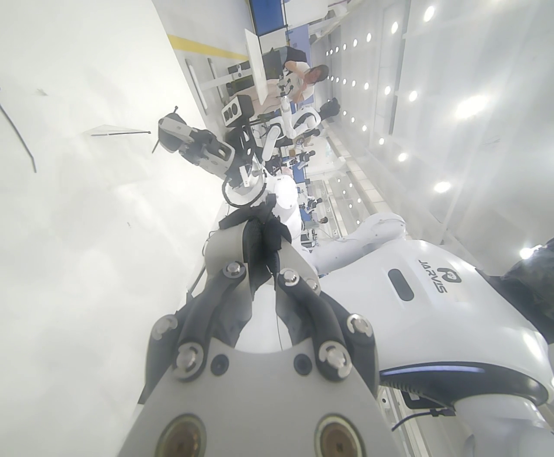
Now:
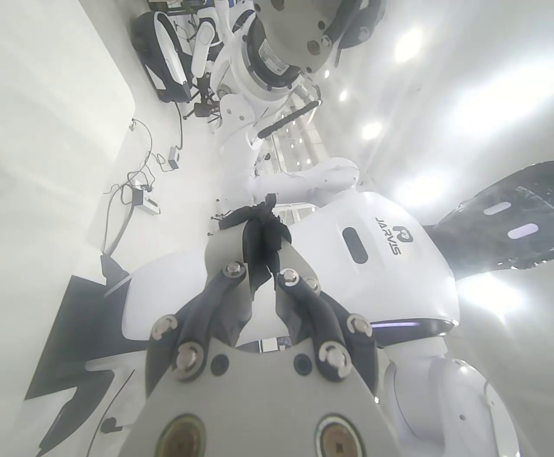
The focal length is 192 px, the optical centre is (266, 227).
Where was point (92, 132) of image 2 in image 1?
[207, 203]
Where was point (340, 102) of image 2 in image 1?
[399, 163]
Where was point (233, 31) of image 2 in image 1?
[294, 128]
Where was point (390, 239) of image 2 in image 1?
[434, 278]
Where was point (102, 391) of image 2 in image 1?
hidden
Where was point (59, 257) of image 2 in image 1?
[182, 277]
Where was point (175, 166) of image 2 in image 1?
hidden
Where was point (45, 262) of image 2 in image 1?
[176, 278]
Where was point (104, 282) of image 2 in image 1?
hidden
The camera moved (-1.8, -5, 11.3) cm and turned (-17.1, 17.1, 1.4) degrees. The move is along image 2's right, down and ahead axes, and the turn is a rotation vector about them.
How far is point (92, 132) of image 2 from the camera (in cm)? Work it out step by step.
Same point in image 1: (207, 203)
Lens distortion: small
Without the rotation = (207, 203) rotated by (17.1, -17.1, -1.4) degrees = (124, 133)
Parallax in x = 124 - 92 = 32 px
Pixels from centre = 124 - 266 = -142 px
Depth = (focal length × move right - pixels from centre × move ahead) / parallax = (192 × (-1.8) - (-142) × 11.3) / 32 = (-345.6 - (-1604.6)) / 32 = 1259 / 32 = 39.3 cm
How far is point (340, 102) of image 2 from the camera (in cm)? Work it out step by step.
Same point in image 1: (399, 163)
Lens distortion: small
Without the rotation = (399, 163) rotated by (17.1, -17.1, -1.4) degrees = (337, 103)
Parallax in x = 337 - 340 = -3 px, too small to triangulate
Estimated depth ≈ 526.8 cm
